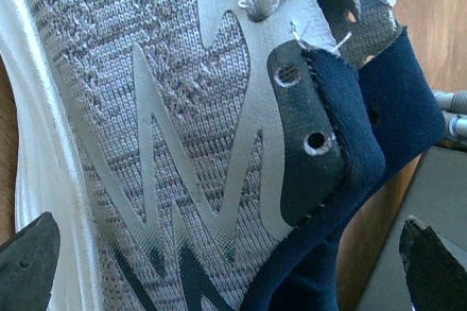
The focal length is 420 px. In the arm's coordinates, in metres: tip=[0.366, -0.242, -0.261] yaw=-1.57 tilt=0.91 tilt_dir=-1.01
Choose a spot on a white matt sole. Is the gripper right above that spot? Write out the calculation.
White matt sole: at (31, 114)
Spot straight below the gripper: (225, 228)
Gap right in the picture ≈ -0.015 m
Gap up in the picture ≈ 0.024 m
Picture right, in the arm's axes = (cos(yaw), sin(yaw)) = (cos(-1.57), sin(-1.57)) = (0.001, -1.000)
Picture up, in the arm's axes = (-sin(yaw), cos(yaw)) = (1.000, 0.001)
Move = gap right * picture right + gap up * picture up = -0.015 * (0.001, -1.000) + 0.024 * (1.000, 0.001) = (0.024, 0.015) m
New position = tip + move = (0.366, -0.242) + (0.024, 0.015) = (0.390, -0.227) m
Distance to move = sqrt(0.024^2 + 0.015^2) = 0.028 m
Lined up (within 0.02 m)? 0.028 >= 0.02, so no
